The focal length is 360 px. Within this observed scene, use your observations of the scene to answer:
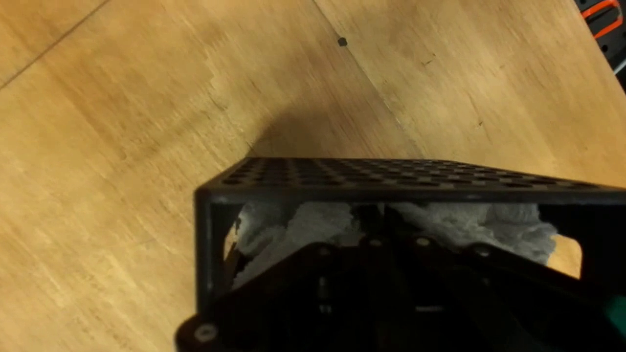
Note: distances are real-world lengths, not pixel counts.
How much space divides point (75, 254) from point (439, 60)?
0.864 ft

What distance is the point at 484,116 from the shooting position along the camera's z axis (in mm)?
244

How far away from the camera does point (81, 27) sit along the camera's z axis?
0.21 m

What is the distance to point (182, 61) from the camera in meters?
0.22

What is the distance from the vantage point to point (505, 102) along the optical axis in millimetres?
244

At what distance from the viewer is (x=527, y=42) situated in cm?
24.0

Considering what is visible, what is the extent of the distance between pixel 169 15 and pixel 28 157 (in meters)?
0.12

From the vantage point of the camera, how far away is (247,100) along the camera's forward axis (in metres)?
0.23

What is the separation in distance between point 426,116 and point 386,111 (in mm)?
27

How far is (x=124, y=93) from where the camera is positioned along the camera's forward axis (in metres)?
0.22

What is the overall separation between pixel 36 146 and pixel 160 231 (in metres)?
0.09

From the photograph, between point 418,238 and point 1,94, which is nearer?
point 418,238

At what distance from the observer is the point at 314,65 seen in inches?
8.93

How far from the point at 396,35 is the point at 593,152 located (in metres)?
0.17

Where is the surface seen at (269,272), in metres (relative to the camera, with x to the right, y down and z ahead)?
(-0.014, 0.029, 0.109)

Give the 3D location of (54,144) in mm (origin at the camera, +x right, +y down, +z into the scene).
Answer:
(-156, -20, 215)

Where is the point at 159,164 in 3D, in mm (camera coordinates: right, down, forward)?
(-97, -8, 224)

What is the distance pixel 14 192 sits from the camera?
216 mm

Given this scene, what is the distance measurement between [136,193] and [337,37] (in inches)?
6.29

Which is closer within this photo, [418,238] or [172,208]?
[418,238]

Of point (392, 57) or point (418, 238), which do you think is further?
point (392, 57)
